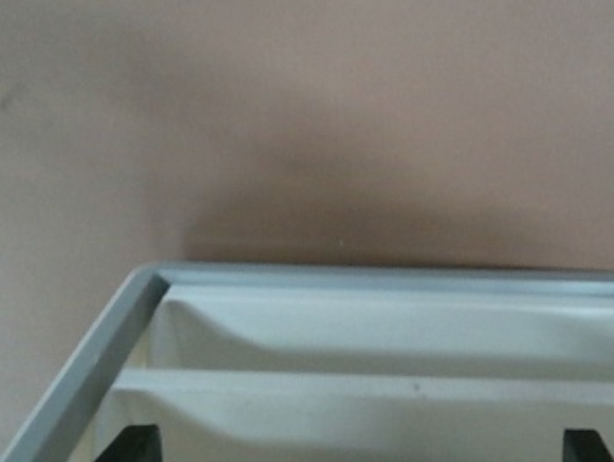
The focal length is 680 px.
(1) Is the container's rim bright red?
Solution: No, the container's rim is grey.
(2) How far does the camera sit from the spot at pixel (476, 142)? I need it in inches. Just the number.
Solution: 12.6
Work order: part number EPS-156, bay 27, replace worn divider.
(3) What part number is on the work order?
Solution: The part number on the work order is EPS-156.
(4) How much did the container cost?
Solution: I can't tell the container's price from the photo.
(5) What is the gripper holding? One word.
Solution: Nothing
